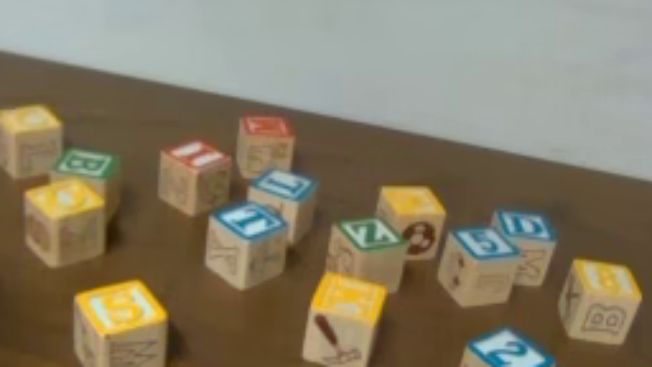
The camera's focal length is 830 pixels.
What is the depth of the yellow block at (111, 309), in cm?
33.9
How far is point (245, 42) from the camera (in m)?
0.610
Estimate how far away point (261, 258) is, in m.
0.418
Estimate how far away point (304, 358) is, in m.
0.383
